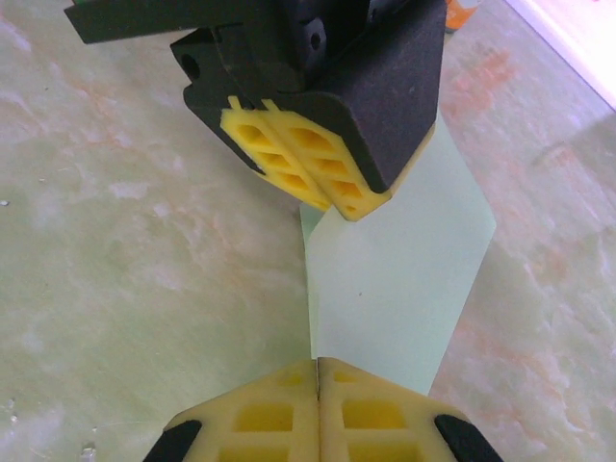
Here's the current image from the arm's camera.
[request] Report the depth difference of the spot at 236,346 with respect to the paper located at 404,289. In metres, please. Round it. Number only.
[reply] -0.03
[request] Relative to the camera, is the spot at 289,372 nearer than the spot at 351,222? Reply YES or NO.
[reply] YES
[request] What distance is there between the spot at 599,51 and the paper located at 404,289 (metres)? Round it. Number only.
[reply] 0.49
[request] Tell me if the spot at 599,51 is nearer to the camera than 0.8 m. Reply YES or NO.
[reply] YES
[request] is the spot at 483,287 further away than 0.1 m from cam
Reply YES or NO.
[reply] YES
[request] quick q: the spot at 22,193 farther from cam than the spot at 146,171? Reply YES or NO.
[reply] NO
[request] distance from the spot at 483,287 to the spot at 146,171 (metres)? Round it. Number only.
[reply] 0.19
